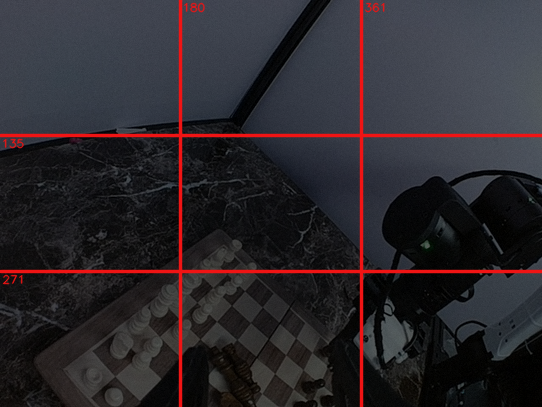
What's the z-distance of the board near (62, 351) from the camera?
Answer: Approximately 0.184 m.
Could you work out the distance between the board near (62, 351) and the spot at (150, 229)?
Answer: Approximately 0.200 m.
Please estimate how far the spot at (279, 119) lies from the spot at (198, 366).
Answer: Approximately 0.701 m.
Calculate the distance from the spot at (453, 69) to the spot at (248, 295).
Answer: Approximately 0.596 m.
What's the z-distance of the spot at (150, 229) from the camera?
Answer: Approximately 0.360 m.
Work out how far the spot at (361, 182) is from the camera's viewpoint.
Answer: Approximately 0.662 m.
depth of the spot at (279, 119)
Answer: Approximately 0.726 m.
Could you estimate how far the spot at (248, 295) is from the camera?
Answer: Approximately 0.344 m.
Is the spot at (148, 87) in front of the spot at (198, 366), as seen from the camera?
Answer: No.
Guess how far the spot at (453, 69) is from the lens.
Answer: Approximately 0.480 m.
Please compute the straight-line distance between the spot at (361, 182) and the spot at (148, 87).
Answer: Approximately 0.504 m.
